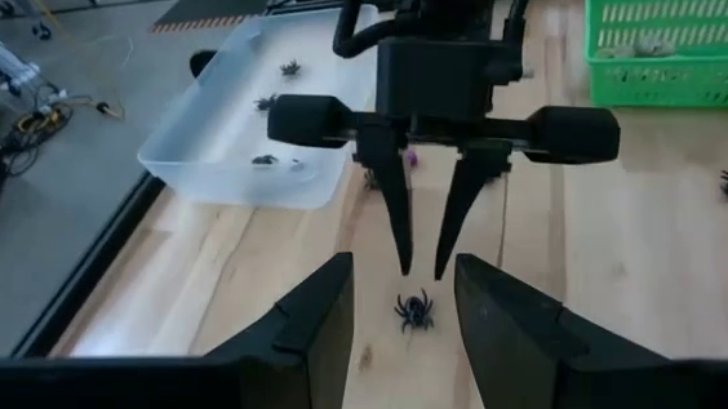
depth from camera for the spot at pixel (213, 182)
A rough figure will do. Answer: 0.38 metres
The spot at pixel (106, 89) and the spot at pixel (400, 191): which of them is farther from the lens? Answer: the spot at pixel (106, 89)
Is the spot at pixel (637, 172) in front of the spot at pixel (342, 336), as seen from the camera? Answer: nope
